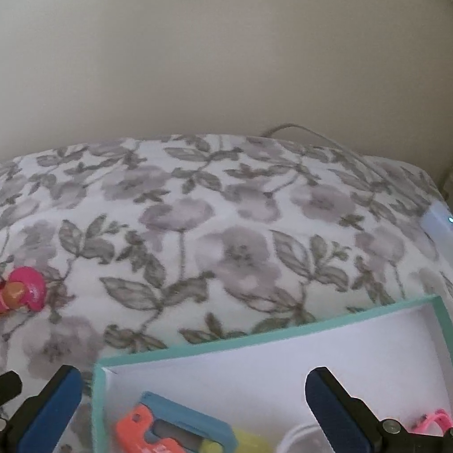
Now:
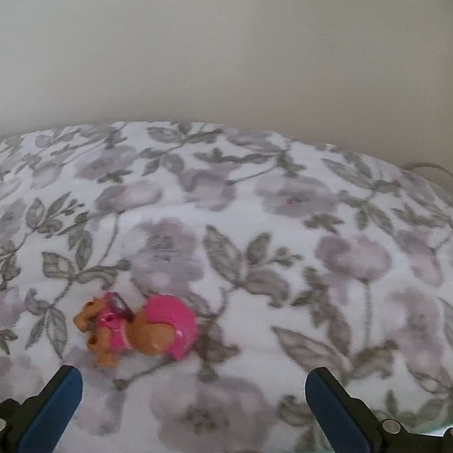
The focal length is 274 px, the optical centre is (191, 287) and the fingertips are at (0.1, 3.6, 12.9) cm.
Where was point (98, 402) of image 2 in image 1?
out of view
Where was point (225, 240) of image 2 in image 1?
[73, 226]
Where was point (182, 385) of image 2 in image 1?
[40, 328]
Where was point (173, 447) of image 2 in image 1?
[36, 376]
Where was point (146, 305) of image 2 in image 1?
[10, 274]
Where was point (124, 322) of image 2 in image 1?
[1, 290]
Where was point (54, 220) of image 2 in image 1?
out of view
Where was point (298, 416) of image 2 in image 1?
[120, 340]
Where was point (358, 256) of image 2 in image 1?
[178, 214]
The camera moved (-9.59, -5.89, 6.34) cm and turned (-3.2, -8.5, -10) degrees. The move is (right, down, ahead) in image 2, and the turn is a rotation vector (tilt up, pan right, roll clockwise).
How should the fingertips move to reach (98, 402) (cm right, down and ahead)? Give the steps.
Match in image 1: out of view, so can't triangulate
Estimated depth ≈ 16.7 cm
Right of the camera ≈ -6.3 cm
Down from the camera ≈ 7.7 cm
Offset = (right, down, depth) - fingertips = (-6.3, 7.7, 16.7) - (0.1, 3.6, 12.9) = (-6.4, 4.1, 3.8) cm
Between the fingers? no
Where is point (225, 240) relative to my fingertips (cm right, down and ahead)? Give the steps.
Match in image 1: (73, 226)
Lens distortion: too large to triangulate
Estimated depth ≈ 21.2 cm
Right of the camera = (x - centre x) * depth / focal length = (225 - 191) * 21.2 / 274 = 2.6 cm
Down from the camera = (y - centre y) * depth / focal length = (240 - 287) * 21.2 / 274 = -3.6 cm
Offset = (right, down, depth) - fingertips = (2.6, -3.6, 21.2) - (0.1, 3.6, 12.9) = (2.5, -7.2, 8.3) cm
Between the fingers? no
